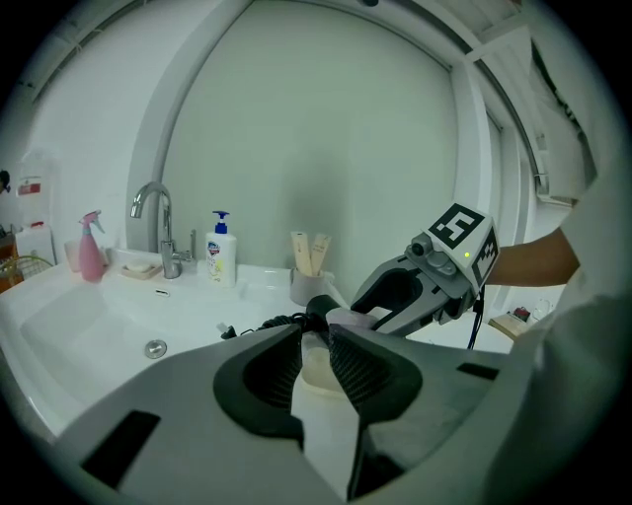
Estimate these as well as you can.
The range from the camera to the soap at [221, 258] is 36.8 cm.
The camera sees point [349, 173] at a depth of 58.4 cm.
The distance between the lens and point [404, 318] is 13.6 cm.
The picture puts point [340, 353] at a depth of 8.4 cm.
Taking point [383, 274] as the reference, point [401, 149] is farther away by 39.6 cm.
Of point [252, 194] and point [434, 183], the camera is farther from point [434, 183].
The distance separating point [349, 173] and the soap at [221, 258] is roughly 57.6 cm.
